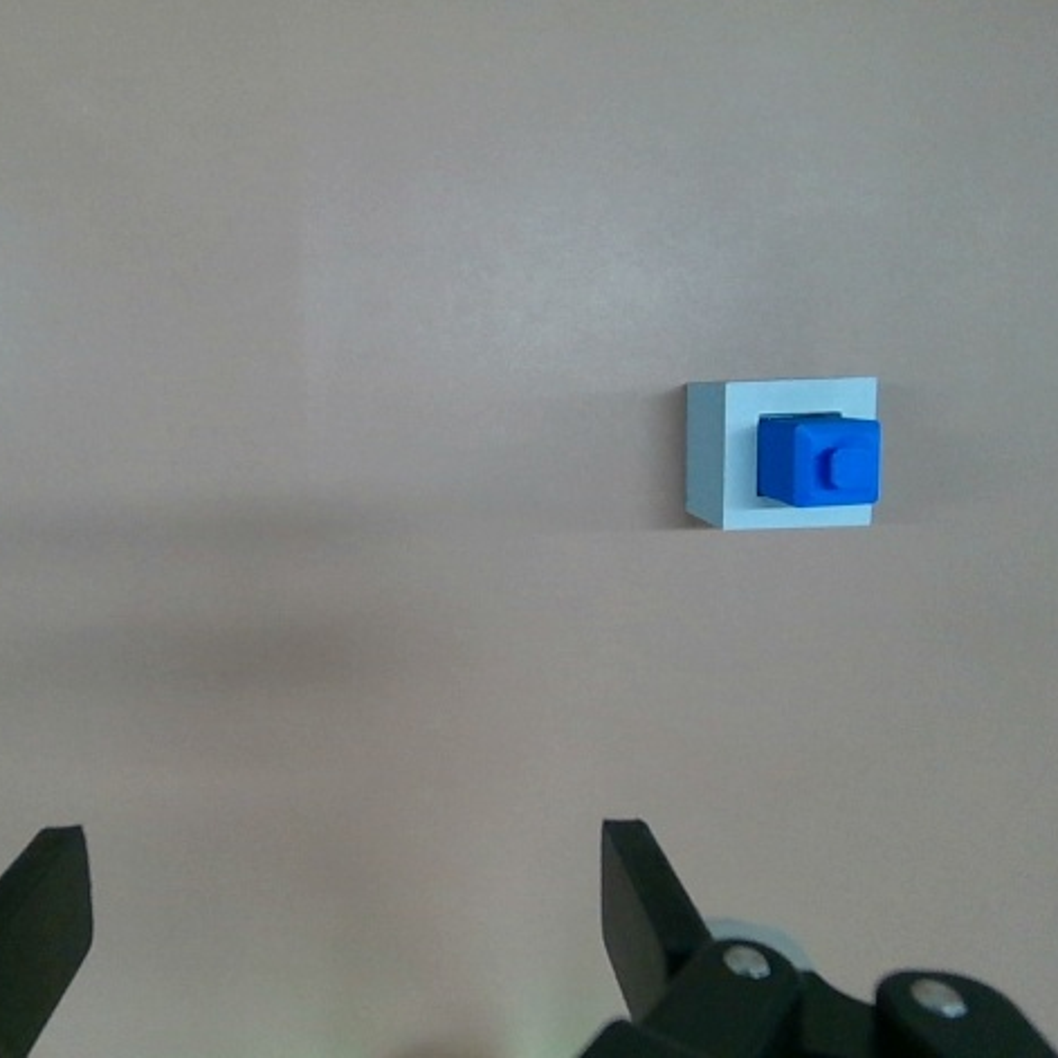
Let me know whether the small bright blue plastic block near (x=818, y=461) exceeds 3.9 cm in width.
=> Yep.
